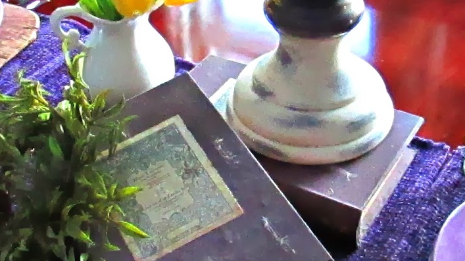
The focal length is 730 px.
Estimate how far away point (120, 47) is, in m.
0.682
